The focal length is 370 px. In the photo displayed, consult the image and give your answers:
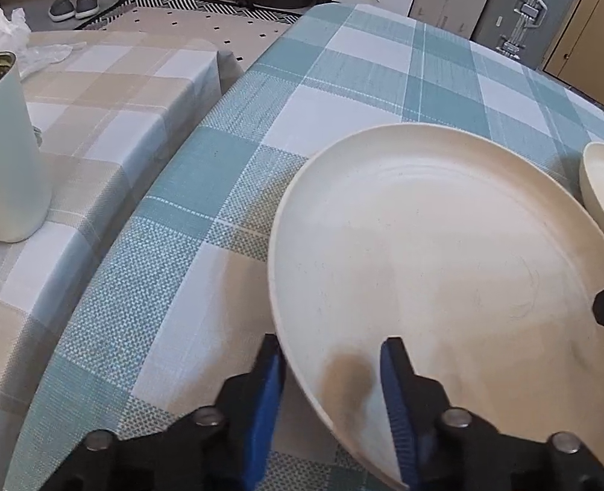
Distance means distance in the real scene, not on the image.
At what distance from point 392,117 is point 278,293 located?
190 mm

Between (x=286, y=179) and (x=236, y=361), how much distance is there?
10.7cm

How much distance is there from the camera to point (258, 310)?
0.16 meters

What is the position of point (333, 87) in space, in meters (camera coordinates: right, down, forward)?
(0.023, -0.127, 0.277)

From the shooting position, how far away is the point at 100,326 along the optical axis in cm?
14.1

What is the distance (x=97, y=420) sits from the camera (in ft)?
0.39

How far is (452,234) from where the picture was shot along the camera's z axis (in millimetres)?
195

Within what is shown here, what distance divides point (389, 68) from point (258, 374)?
314 millimetres

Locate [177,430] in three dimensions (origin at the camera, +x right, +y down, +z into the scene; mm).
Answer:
(-28, 41, 72)

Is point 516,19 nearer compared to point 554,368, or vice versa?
point 554,368

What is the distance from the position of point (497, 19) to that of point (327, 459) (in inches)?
78.14

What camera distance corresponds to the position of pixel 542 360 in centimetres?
15.5

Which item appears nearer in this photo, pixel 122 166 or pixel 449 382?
pixel 449 382

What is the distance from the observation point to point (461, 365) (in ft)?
0.50

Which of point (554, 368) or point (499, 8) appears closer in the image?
point (554, 368)

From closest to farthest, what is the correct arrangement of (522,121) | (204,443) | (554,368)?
(204,443)
(554,368)
(522,121)

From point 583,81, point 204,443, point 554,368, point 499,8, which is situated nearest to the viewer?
point 204,443

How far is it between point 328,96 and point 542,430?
10.30 inches

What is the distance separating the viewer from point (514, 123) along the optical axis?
0.31 meters

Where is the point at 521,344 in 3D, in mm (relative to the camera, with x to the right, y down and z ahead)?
(111, 51, 160)

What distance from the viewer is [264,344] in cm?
11.5

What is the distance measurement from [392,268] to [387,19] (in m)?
0.40

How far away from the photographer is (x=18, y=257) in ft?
0.81
